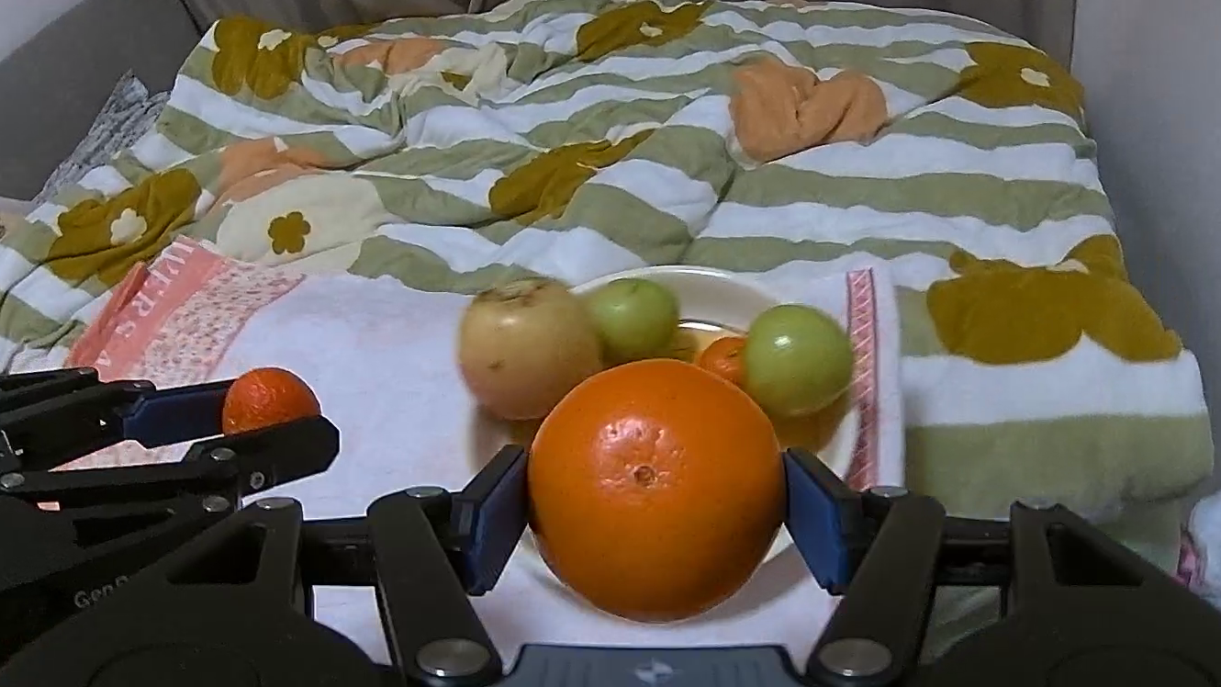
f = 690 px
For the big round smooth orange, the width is 49 mm.
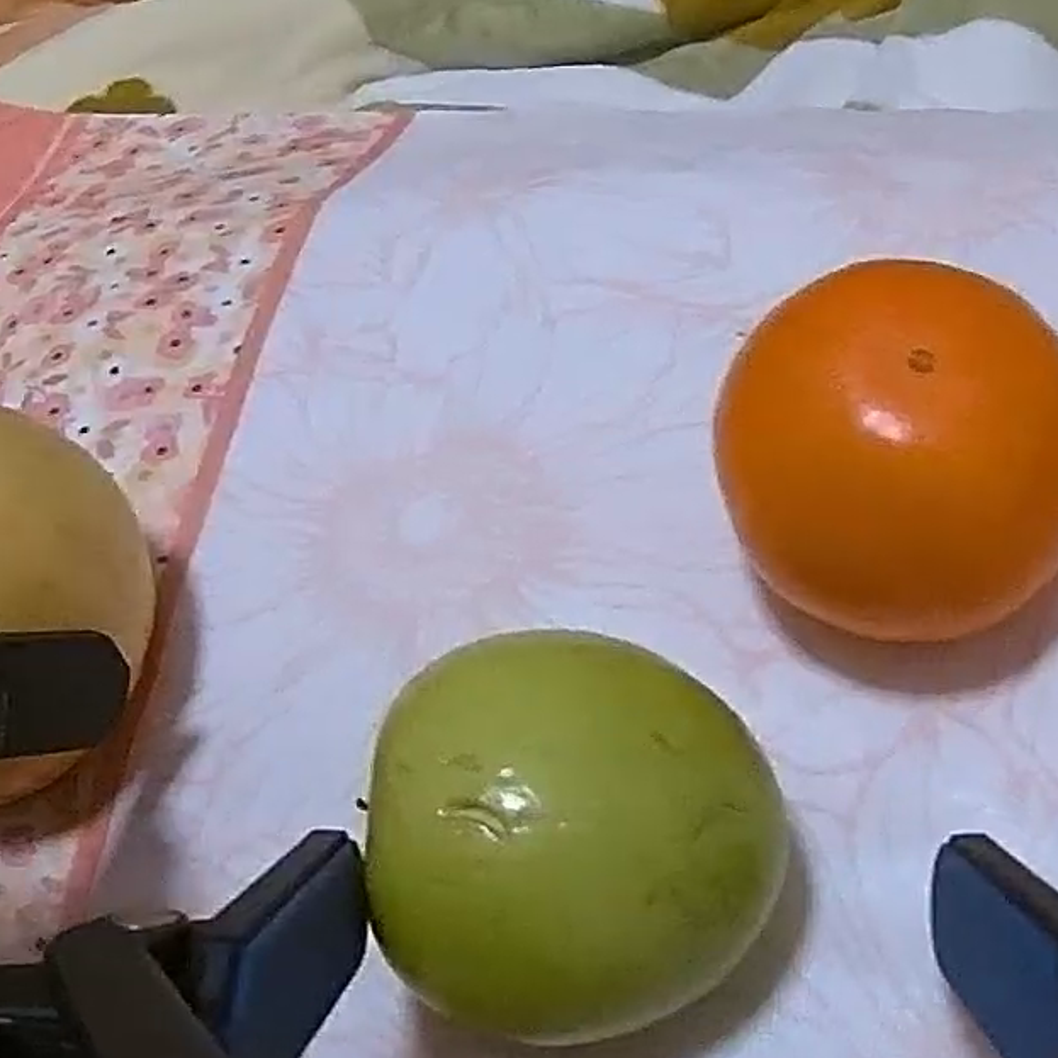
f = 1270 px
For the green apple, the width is 54 mm.
